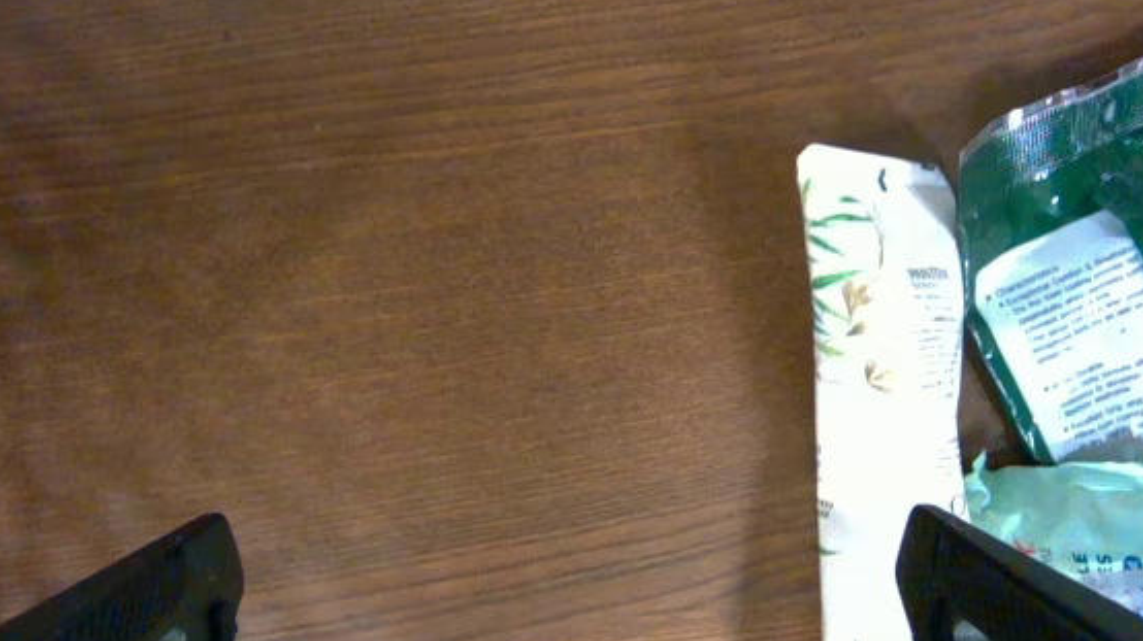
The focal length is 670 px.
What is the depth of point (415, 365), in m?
0.238
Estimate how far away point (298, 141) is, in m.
0.243
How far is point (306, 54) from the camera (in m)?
0.244
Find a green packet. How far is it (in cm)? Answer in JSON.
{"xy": [1096, 170], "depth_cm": 22.2}
